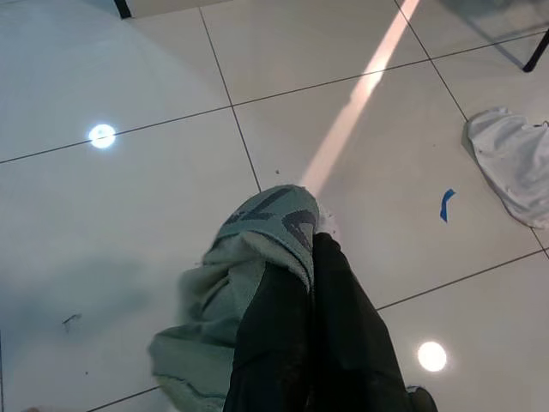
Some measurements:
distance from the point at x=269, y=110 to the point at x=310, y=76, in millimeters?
Just about 150 mm.
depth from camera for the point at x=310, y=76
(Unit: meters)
It's about 0.910 m away.
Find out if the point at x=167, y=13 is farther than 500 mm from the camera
Yes
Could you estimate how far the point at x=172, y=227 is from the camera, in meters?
Close to 0.762 m.
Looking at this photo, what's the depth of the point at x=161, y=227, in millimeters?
Its depth is about 761 mm.
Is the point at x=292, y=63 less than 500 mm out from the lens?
No
